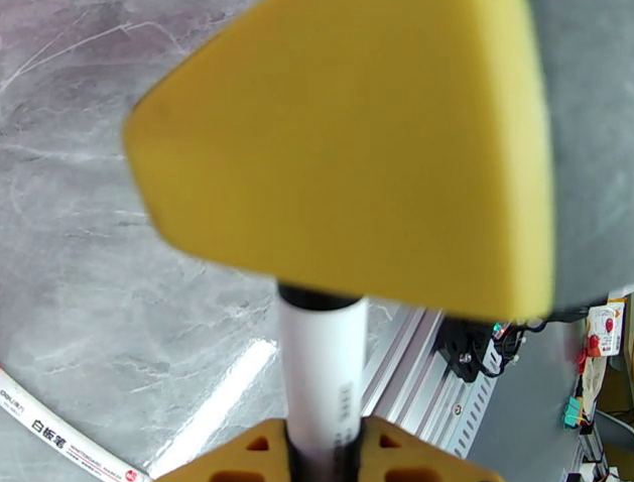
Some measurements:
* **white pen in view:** Y
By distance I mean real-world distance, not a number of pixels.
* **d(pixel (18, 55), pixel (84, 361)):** 176 mm
